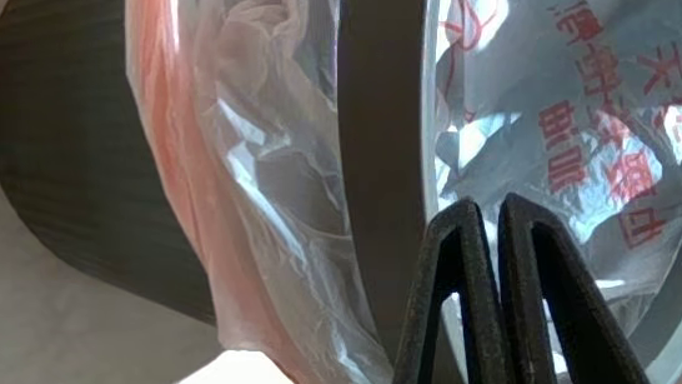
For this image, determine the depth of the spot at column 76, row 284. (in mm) approximately 439mm
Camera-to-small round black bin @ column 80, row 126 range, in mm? approximately 342mm
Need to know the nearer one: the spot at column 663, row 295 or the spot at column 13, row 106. the spot at column 663, row 295
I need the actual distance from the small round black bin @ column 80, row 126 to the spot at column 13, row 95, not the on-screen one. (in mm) approximately 60mm
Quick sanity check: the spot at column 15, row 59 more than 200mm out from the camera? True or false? true
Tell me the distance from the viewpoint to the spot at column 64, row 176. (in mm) approximately 363mm
